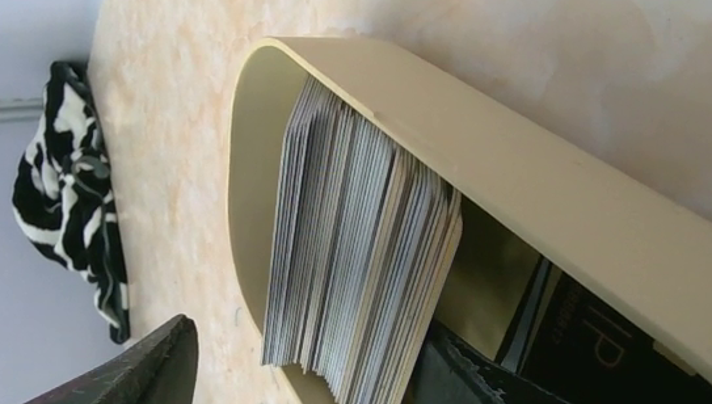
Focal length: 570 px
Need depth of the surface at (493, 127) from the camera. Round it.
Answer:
Roughly 12 centimetres from the viewpoint.
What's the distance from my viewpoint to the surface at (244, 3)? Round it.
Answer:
It's roughly 28 centimetres from the lens.
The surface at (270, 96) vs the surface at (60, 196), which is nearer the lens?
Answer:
That would be the surface at (270, 96).
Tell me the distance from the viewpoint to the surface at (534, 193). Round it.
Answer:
10 centimetres from the camera.
